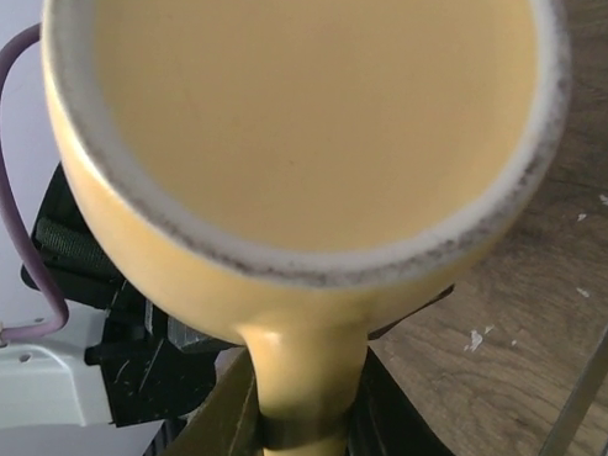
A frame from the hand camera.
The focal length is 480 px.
Query: From this vantage point, how far off is the spot at pixel (14, 253)? Answer in a sentence.
Result: The spot at pixel (14, 253) has a depth from the camera of 24.3 in.
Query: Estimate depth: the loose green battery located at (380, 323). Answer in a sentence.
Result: I don't see any loose green battery in this image.
Query: For this image, is the spot at pixel (418, 154) less than 1 in away from the camera?
Result: No.
